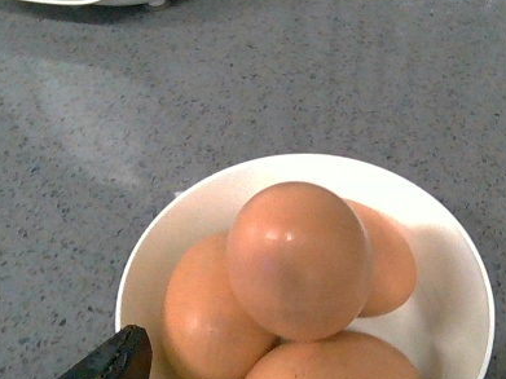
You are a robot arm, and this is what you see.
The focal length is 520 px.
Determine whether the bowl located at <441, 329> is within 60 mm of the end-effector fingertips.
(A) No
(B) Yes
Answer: (A) No
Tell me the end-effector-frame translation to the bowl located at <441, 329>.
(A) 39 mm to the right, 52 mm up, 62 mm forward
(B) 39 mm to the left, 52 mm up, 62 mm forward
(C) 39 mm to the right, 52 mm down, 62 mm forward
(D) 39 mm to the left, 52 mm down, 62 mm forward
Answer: (C) 39 mm to the right, 52 mm down, 62 mm forward
